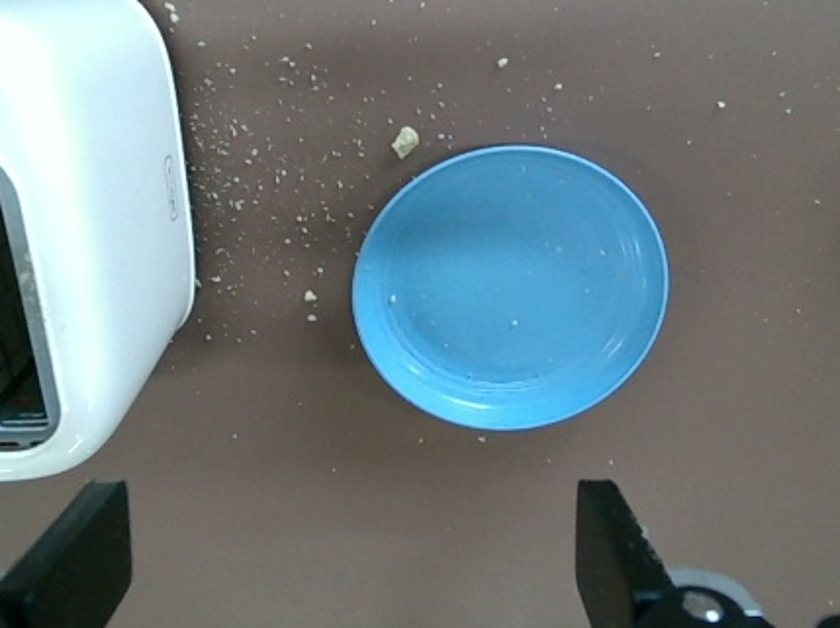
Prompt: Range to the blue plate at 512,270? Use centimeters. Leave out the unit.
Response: 48.8

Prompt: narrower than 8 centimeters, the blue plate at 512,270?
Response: No.

